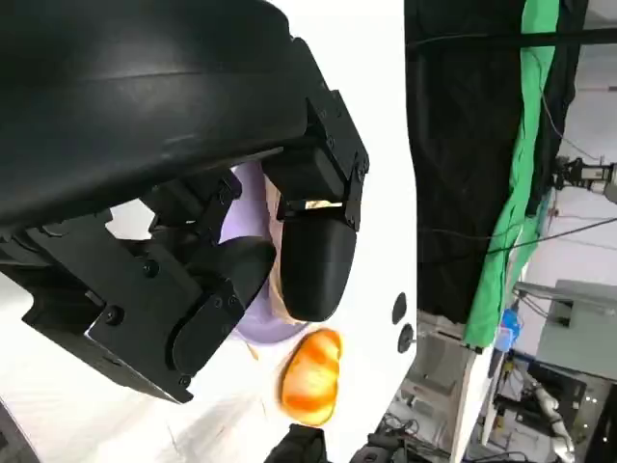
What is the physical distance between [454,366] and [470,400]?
0.126m

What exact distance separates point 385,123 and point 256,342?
12.77 inches

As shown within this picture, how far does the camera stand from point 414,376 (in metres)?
1.386

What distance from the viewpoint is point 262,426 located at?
14.87 inches

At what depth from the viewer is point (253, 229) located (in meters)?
0.311

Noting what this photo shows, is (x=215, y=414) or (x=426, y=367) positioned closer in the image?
(x=215, y=414)

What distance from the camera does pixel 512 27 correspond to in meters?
0.708

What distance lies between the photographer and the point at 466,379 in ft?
3.558

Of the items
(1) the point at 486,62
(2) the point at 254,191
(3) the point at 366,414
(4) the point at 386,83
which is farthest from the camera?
(1) the point at 486,62

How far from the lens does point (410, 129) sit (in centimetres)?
86.0

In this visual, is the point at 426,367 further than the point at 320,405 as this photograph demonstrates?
Yes

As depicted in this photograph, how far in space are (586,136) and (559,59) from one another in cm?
91.4

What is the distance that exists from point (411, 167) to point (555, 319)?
43.02 inches

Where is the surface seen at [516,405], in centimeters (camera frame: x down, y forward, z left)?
(105.7, 229.0, -123.6)

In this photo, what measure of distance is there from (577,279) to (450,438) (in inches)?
40.44

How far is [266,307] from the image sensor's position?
344 millimetres

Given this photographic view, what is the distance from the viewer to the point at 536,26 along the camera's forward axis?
2.305ft

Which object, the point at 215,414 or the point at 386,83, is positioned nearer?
the point at 215,414

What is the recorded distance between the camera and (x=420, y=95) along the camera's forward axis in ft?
2.688

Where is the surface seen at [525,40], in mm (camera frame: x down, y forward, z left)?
(-360, 697, -395)

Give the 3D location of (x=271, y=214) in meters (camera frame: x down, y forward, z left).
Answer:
(-0.015, 0.316, 0.035)

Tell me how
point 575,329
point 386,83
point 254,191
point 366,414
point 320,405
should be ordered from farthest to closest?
point 575,329 > point 366,414 > point 386,83 > point 320,405 > point 254,191

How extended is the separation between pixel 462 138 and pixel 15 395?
838 mm
